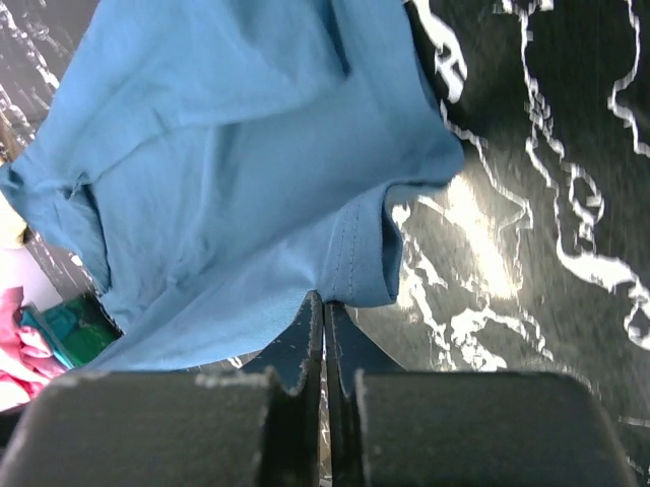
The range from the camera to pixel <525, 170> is 0.183 m.
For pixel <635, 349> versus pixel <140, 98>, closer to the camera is pixel <635, 349>.
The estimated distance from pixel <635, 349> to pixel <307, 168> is 0.200 m.
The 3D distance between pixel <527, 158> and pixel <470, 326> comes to 0.110 m.
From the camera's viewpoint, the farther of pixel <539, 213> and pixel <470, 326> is pixel <470, 326>.
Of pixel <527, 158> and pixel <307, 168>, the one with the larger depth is pixel <307, 168>.
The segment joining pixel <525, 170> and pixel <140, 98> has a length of 0.281 m.
